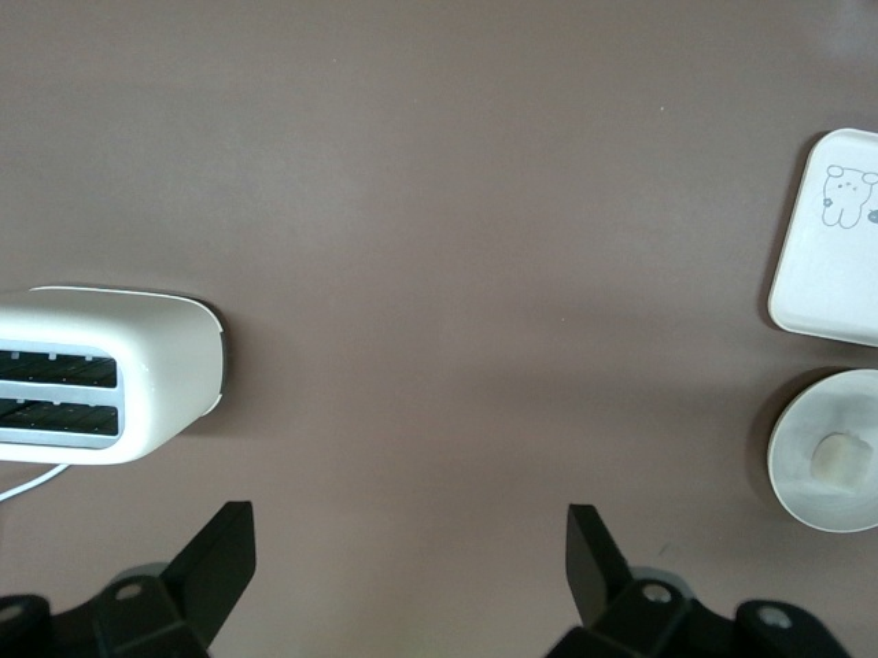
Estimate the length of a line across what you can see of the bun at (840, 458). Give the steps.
True size ≈ 6.3 cm
Edge pixels: (831, 486), (848, 435)
Size in pixels = √((848 - 831)² + (486 - 435)²) = 54 px
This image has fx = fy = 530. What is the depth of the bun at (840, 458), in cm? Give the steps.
Distance = focal length · true size / size in pixels = 530 · 6.3 / 54 = 61.8 cm
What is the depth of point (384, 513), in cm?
62.6
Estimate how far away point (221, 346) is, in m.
0.573
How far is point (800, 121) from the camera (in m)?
0.564
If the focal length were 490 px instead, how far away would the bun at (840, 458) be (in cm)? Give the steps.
Distance = focal length · true size / size in pixels = 490 · 6.3 / 54 = 57.2 cm
